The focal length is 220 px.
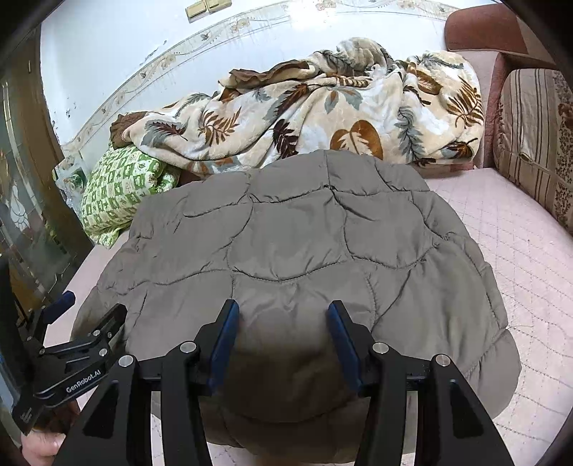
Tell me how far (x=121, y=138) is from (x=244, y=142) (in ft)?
1.466

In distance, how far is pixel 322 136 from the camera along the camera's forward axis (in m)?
0.405

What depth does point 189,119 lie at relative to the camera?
0.471 meters

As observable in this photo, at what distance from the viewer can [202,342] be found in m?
0.082

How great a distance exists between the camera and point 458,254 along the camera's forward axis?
0.133 m

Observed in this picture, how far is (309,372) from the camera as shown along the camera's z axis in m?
0.106

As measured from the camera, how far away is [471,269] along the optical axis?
0.388ft

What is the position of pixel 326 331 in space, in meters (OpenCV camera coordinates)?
(0.025, 0.048, 0.119)

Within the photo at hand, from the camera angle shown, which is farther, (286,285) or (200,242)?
(200,242)

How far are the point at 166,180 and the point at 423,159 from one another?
59.4cm

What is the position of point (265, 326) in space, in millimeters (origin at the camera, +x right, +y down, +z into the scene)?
(-10, 47, 127)

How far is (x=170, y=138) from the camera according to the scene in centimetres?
42.6

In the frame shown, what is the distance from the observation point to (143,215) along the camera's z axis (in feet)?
0.964

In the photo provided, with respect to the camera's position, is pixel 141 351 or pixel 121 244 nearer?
pixel 141 351

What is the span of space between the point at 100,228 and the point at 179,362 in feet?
2.607

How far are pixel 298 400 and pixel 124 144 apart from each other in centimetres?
77.2

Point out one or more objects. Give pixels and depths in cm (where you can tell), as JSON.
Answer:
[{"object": "striped cushion", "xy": [530, 143]}, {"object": "leaf-print blanket", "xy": [322, 108], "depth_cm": 39.7}]
